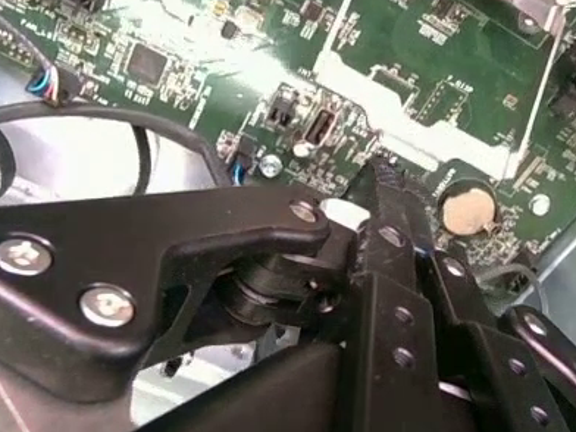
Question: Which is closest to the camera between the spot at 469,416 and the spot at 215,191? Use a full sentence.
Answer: Comparing how far the spot at 469,416 and the spot at 215,191 are from the camera, the nearer is the spot at 469,416.

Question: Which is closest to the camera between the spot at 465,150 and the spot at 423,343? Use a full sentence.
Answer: Comparing how far the spot at 465,150 and the spot at 423,343 are from the camera, the nearer is the spot at 423,343.

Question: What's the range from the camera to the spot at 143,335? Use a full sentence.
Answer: Along the camera's viewing axis, the spot at 143,335 is 70 mm out.

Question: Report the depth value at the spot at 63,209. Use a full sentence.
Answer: The range from the camera to the spot at 63,209 is 83 mm.

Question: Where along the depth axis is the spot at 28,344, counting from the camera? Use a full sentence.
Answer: The estimated depth of the spot at 28,344 from the camera is 67 mm.

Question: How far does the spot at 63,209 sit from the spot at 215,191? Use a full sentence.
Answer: The direct distance between the spot at 215,191 and the spot at 63,209 works out to 30 mm.

